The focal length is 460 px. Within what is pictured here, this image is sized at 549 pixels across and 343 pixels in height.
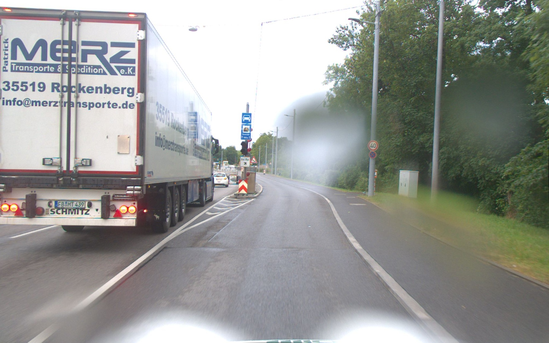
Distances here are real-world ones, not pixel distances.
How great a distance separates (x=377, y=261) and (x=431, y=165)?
22.5 metres

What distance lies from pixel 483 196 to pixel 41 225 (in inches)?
947

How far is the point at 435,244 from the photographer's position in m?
9.62

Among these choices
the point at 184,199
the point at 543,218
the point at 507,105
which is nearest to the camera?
the point at 184,199

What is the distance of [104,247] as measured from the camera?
9.07 metres

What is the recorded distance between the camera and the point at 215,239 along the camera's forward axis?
33.3 ft

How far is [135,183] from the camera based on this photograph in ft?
24.2

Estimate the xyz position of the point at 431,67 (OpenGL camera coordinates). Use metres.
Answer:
(9.82, 6.22, -29.84)

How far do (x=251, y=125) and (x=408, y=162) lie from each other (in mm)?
12830

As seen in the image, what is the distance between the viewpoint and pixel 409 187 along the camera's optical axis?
29.8 metres

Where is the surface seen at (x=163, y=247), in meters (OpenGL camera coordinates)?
(-2.26, -1.49, -9.09)

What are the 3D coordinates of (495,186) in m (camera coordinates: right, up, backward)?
(11.72, -0.93, -25.02)

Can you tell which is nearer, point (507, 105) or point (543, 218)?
point (543, 218)

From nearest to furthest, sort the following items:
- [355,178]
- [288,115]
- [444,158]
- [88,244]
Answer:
[88,244] < [444,158] < [355,178] < [288,115]

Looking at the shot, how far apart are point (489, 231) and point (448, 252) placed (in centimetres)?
387

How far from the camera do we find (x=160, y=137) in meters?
9.27

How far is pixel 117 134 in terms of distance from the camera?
290 inches

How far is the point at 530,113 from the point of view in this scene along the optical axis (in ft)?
73.6

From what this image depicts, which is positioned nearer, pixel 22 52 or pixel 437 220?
pixel 22 52

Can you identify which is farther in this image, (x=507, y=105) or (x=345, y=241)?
(x=507, y=105)

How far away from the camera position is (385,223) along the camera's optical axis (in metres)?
13.5

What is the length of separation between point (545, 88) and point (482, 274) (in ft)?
23.4

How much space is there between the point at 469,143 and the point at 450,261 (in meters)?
20.1
